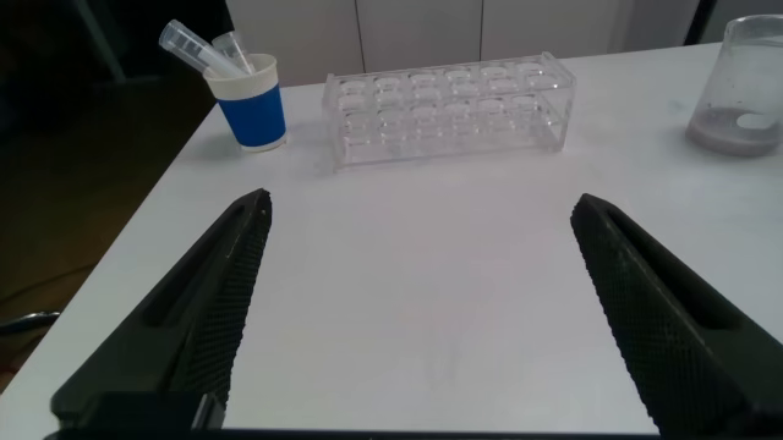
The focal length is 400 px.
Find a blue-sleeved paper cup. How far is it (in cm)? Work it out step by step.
Pixel: (248, 93)
Endpoints: (243, 77), (267, 149)
Apparent size = √((267 - 243)² + (149 - 77)²) = 76 px
True size ≈ 8.6 cm
Distance from the camera = focal length · true size / apparent size = 400 · 8.6 / 76 = 45.3 cm
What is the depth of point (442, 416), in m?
0.219
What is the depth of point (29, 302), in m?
1.421
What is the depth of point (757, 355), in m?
0.066
